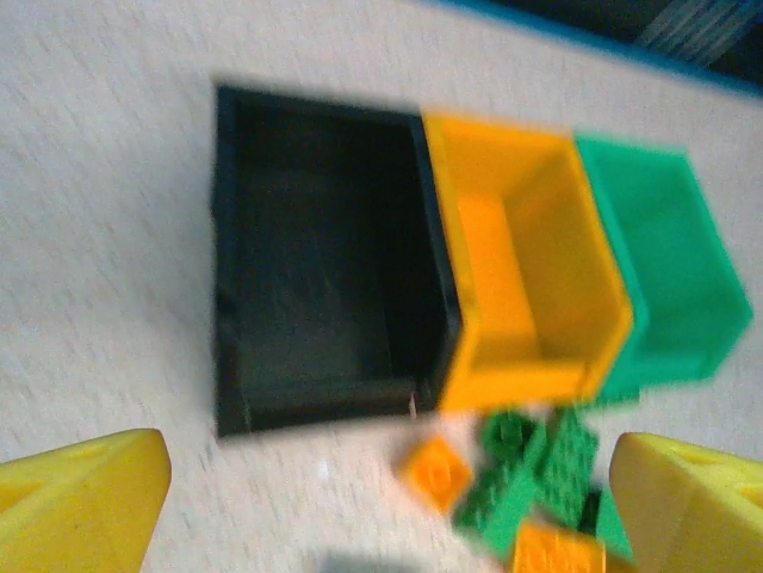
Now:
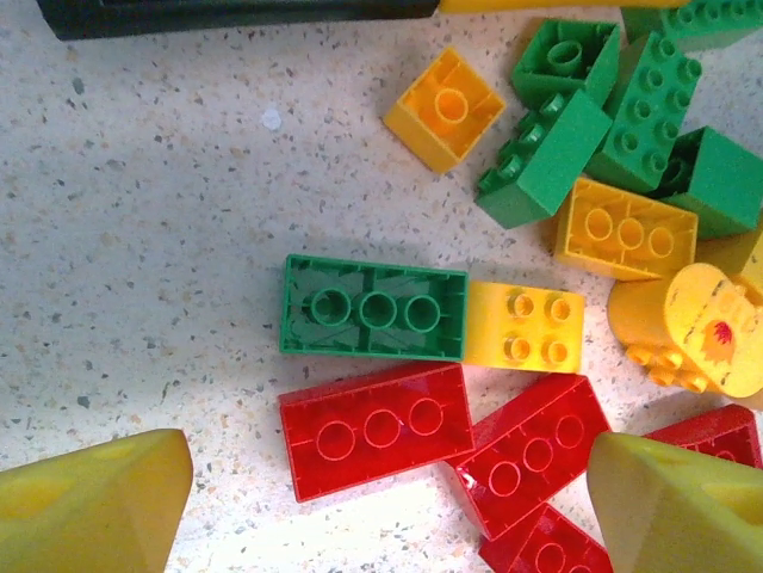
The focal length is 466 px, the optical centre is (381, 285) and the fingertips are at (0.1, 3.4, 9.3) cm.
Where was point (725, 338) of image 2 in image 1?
out of view
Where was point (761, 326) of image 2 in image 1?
out of view
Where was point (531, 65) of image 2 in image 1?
[490, 434]
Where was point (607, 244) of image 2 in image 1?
[543, 571]
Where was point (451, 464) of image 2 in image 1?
out of view
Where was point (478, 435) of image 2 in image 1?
out of view
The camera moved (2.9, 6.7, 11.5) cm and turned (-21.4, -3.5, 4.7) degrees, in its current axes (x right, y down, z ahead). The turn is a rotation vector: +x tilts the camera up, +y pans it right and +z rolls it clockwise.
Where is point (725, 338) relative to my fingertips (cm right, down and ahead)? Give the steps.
Same point in image 1: out of view, so can't triangulate
Estimated depth ≈ 18.7 cm
Right of the camera ≈ 14.0 cm
Down from the camera ≈ 2.1 cm
From the fingertips = (right, down, depth) - fingertips = (14.0, 2.1, 18.7) - (0.1, 3.4, 9.3) = (13.9, -1.3, 9.4) cm
Between the fingers? no
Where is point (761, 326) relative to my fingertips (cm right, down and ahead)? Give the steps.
Same point in image 1: out of view, so can't triangulate
Estimated depth ≈ 19.3 cm
Right of the camera ≈ 16.0 cm
Down from the camera ≈ 1.7 cm
From the fingertips = (right, down, depth) - fingertips = (16.0, 1.7, 19.3) - (0.1, 3.4, 9.3) = (15.9, -1.7, 10.0) cm
Between the fingers? no
